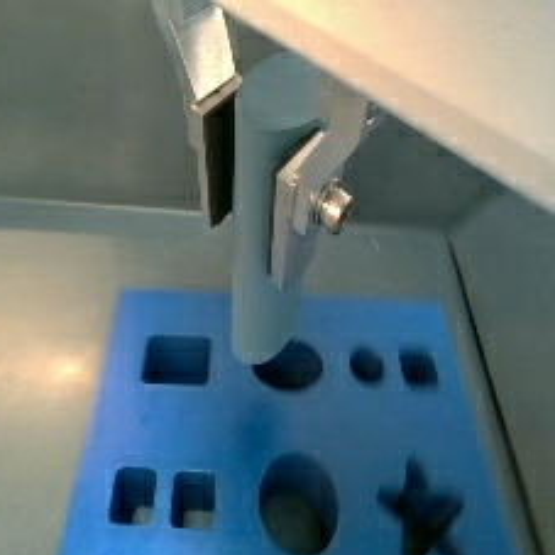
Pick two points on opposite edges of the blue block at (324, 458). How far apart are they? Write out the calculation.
Actual size ≈ 22.7 cm
Edges: (81, 458), (482, 458)
Size in pixels = 482 − 81 = 401 px
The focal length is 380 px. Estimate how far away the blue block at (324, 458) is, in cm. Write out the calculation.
Depth = focal length × actual size / size in pixels = 380 × 22.7 / 401 = 21.5 cm
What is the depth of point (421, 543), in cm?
20.9
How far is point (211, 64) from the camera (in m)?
0.129
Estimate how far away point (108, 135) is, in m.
0.359
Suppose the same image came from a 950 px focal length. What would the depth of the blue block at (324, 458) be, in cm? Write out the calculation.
Depth = focal length × actual size / size in pixels = 950 × 22.7 / 401 = 53.8 cm
